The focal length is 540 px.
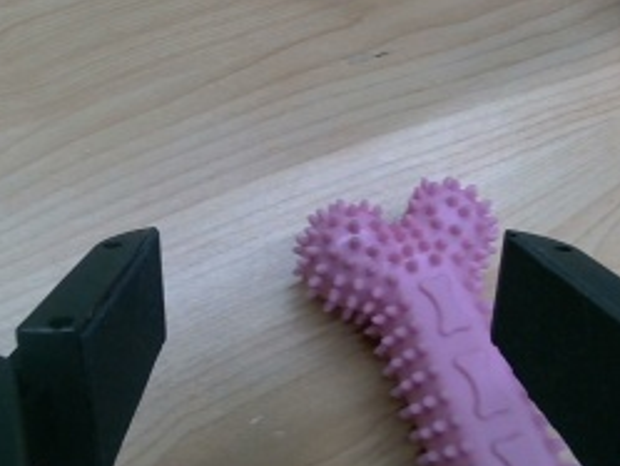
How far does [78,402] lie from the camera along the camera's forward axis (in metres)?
0.067

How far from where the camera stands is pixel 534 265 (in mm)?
90

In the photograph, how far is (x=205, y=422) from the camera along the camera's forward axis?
0.144 meters

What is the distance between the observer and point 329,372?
0.154 m

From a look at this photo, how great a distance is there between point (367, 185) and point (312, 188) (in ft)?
0.062

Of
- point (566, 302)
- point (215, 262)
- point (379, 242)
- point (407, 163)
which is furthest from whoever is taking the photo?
point (407, 163)

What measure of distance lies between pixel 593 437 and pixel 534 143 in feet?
0.475

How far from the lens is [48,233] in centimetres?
16.6

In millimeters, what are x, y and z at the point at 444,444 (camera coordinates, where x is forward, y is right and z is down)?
(126, 31, 49)

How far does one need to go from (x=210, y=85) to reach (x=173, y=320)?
0.091 m

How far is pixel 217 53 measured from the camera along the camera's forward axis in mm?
208

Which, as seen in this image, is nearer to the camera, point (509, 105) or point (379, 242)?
point (379, 242)

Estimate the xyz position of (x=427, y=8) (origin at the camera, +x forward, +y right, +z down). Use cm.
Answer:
(23.1, 4.9, -9.5)

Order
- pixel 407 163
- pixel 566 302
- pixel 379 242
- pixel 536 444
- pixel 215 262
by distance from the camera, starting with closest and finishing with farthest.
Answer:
pixel 566 302 < pixel 536 444 < pixel 379 242 < pixel 215 262 < pixel 407 163

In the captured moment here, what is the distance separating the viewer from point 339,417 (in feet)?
0.488

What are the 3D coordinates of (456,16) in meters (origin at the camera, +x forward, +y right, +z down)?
(0.230, 0.061, -0.091)

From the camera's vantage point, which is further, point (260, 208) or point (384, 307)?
point (260, 208)

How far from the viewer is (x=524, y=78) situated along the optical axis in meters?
0.216

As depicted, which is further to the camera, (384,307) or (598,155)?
(598,155)

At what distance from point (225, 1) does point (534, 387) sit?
19.3 cm

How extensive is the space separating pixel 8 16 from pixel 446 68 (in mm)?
174

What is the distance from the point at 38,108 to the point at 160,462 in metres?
0.129

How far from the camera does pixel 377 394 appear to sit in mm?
153
